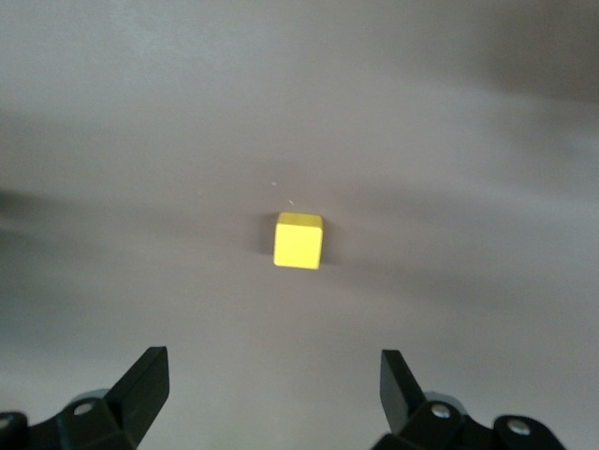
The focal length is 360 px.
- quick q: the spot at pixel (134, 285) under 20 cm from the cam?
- no
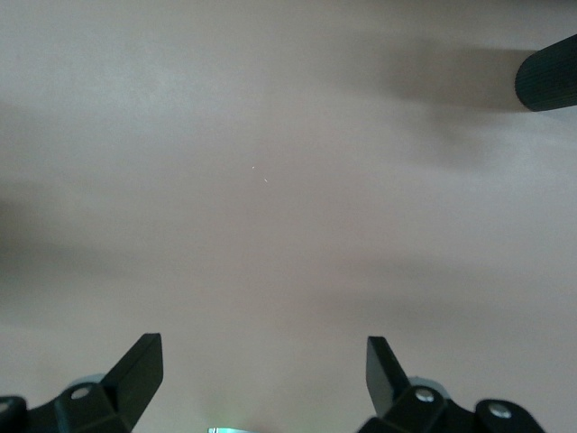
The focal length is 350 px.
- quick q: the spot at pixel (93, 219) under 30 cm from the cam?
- no
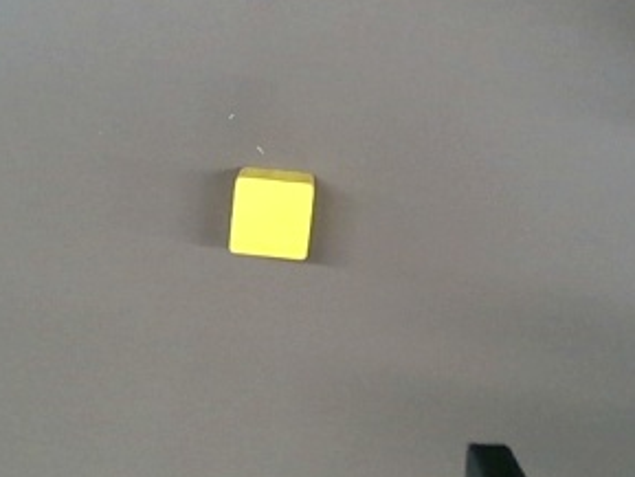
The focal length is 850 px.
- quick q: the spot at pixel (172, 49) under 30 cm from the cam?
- no
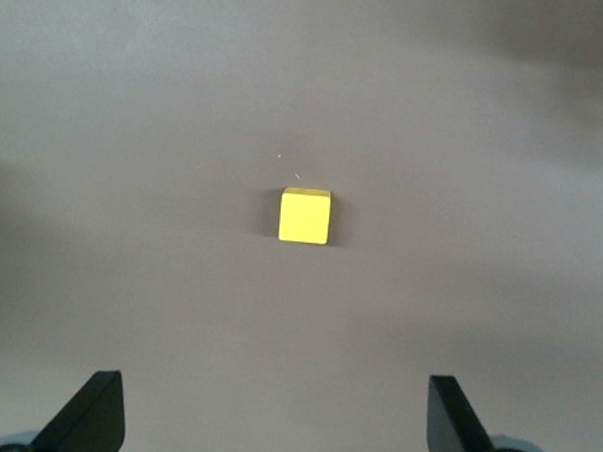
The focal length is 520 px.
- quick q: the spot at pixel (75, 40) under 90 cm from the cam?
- yes
